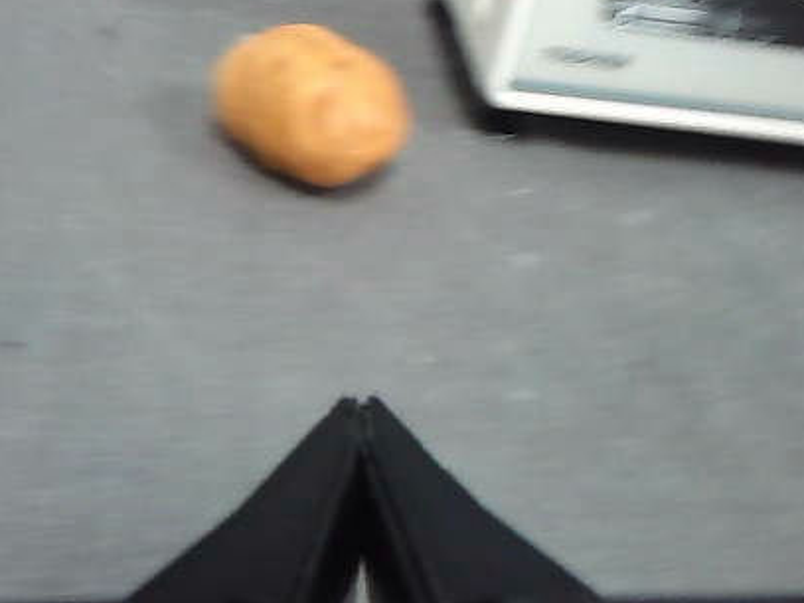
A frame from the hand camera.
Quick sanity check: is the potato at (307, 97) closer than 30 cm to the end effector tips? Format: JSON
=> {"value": true}
